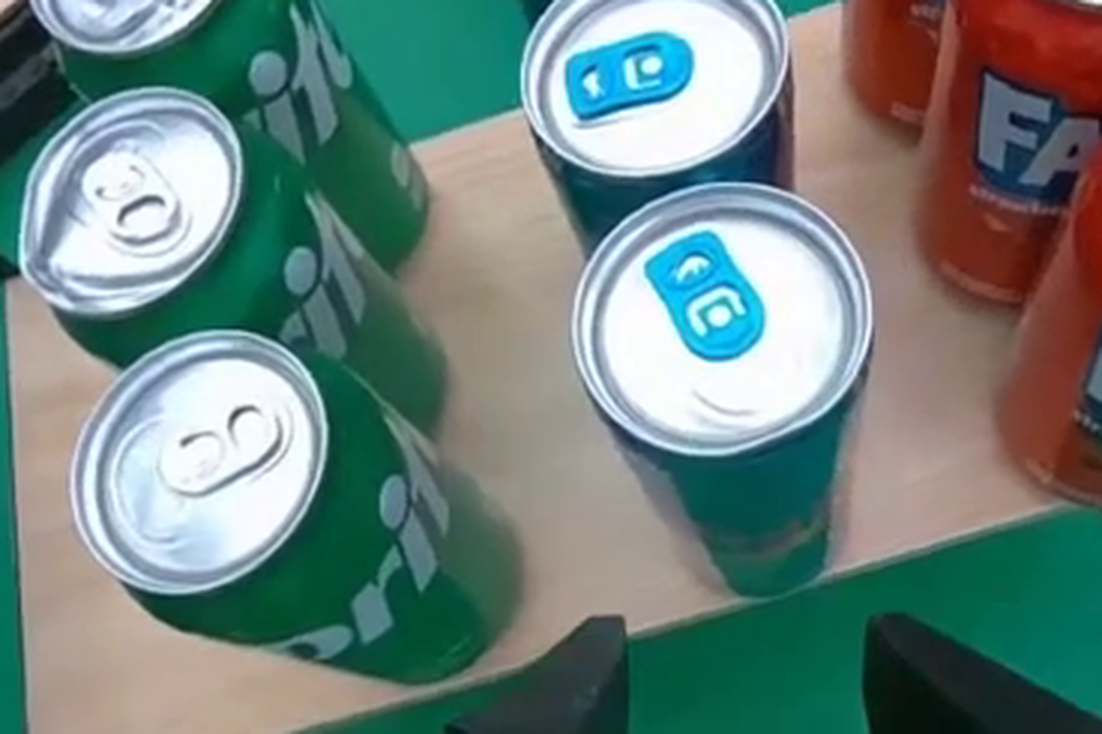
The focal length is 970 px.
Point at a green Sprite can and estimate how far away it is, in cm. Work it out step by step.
Location: (279, 522)
Opposite edges: (257, 645), (347, 372)
Span in pixels = √((347 - 257)² + (645 - 372)²) = 287 px
Actual span ≈ 5.9 cm
Distance = focal length · actual span / span in pixels = 970 · 5.9 / 287 = 19.9 cm
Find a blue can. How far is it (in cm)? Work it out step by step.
Location: (660, 43)
Opposite edges: (534, 128), (788, 47)
Span in pixels = √((788 - 534)² + (128 - 47)²) = 267 px
Actual span ≈ 5.1 cm
Distance = focal length · actual span / span in pixels = 970 · 5.1 / 267 = 18.5 cm
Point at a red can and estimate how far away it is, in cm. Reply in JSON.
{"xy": [1079, 19], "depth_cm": 19.4}
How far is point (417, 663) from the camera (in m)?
0.26
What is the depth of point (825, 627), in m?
0.43
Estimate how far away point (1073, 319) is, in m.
0.20
